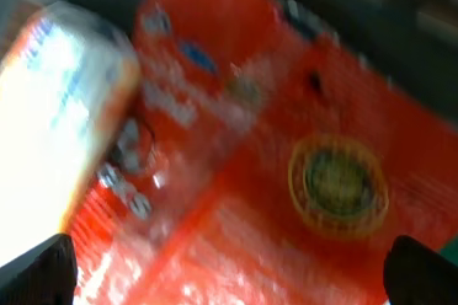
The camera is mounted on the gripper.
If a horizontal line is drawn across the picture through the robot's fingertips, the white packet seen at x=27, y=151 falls above it.
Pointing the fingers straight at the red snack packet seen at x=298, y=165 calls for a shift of 2.1 cm to the right and 1.1 cm up.
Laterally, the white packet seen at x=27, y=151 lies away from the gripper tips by 4.8 cm to the left.
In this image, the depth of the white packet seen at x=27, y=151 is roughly 9.7 cm.
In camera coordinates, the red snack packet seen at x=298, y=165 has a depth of 11.1 cm.
